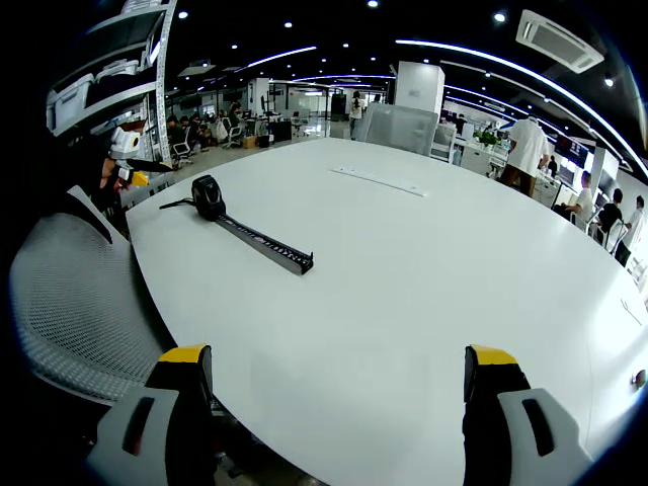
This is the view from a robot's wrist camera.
Report the depth value at the blade near (265, 244). Answer in cm. Answer: 32.0 cm.
what is distance of point (454, 322) to the camera
Answer in cm. Answer: 22.9 cm.
What's the depth to point (353, 361), in cm? Answer: 19.4 cm.
Point (320, 129) and point (396, 409): which one is nearer to the camera? Answer: Point (396, 409).
At what distance from the camera does point (231, 211) appear, in cm? Answer: 42.8 cm.
how far is it the blade near (265, 244) to point (353, 361)
Answer in cm. Answer: 21.4 cm.
Farther one, point (248, 244) or point (306, 123)? Answer: Point (306, 123).
